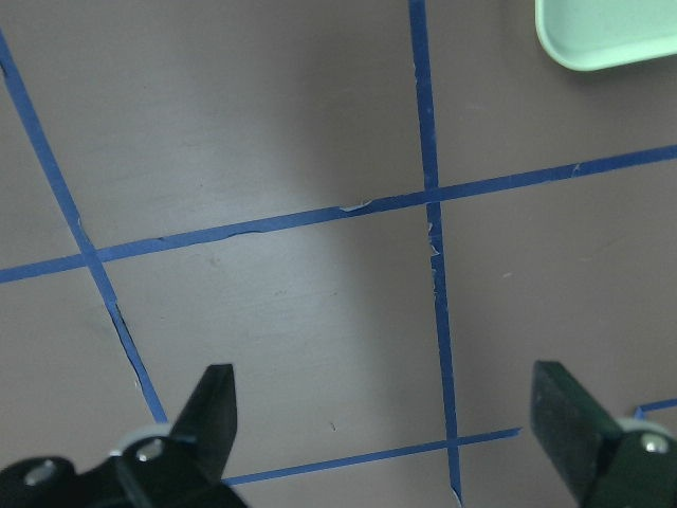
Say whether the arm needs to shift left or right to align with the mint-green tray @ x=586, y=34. right
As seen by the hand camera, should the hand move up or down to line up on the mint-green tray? up
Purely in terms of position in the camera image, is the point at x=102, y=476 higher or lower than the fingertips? lower
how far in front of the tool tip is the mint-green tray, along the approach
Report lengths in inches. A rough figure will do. 7
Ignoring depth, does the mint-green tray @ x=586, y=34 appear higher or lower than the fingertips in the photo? higher
